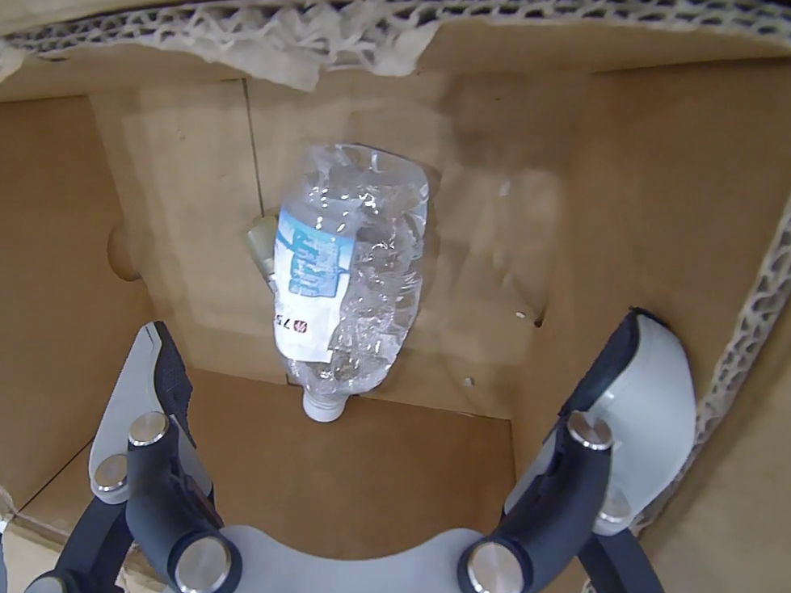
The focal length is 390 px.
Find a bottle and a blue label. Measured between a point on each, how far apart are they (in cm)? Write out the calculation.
Bottle: at (352, 219), depth ≈ 20.0 cm
Blue label: at (320, 254), depth ≈ 20.3 cm
Offset in the image plane ≈ 2.5 cm
Depth offset = 20.3 - 20.0 = 0.3 cm
Straight-line distance = √(offset in the image plane² + depth offset²) = √(2.5² + 0.3²) = 2.5 cm
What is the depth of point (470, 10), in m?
0.06
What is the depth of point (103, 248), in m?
0.26
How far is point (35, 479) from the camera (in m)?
0.23
